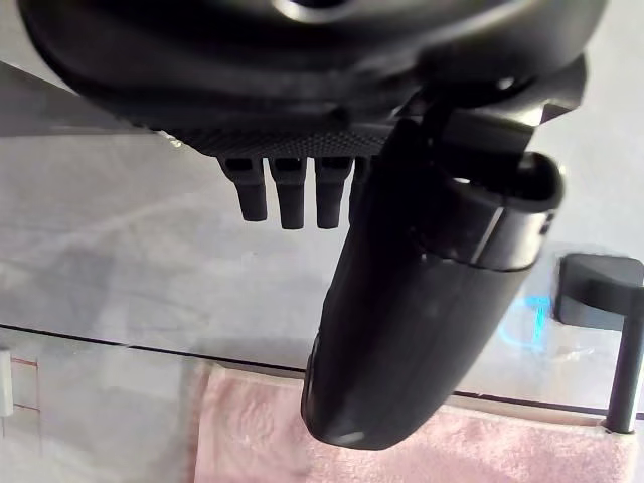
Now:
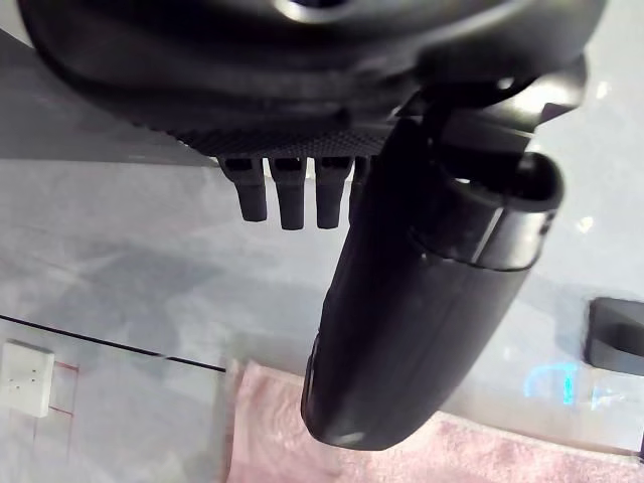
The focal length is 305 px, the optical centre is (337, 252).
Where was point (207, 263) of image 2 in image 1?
[160, 257]
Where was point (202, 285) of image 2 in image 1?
[157, 281]
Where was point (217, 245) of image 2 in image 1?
[168, 237]
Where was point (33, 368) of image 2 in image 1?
out of view
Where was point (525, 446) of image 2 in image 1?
[491, 422]
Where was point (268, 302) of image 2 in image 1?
[230, 294]
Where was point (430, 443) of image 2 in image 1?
hidden
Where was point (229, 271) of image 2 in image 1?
[185, 264]
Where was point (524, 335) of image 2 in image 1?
hidden
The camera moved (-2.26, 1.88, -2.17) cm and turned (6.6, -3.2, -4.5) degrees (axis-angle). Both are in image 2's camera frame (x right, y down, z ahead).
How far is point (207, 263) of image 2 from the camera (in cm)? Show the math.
In image 1: (160, 257)
Lens distortion: small
Without the rotation = (160, 257) rotated by (-6.6, 3.2, 4.5) degrees = (180, 279)
Parallax in x = 180 - 207 = -27 px
Pixels from centre = 180 - 337 = -157 px
Depth = (focal length · move right - pixels from centre · move ahead) / parallax = (305 · (-2.26) - (-157) · (-2.17)) / (-27) = (-689.3 - 340.69) / (-27) = -1029.99 / (-27) = 38.1 cm
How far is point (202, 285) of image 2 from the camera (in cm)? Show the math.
In image 1: (157, 281)
Lens distortion: small
Without the rotation = (157, 281) rotated by (-6.6, 3.2, 4.5) degrees = (174, 302)
Parallax in x = 174 - 202 = -28 px
Pixels from centre = 174 - 337 = -163 px
Depth = (focal length · move right - pixels from centre · move ahead) / parallax = (305 · (-2.26) - (-163) · (-2.17)) / (-28) = (-689.3 - 353.71) / (-28) = -1043.01 / (-28) = 37.3 cm
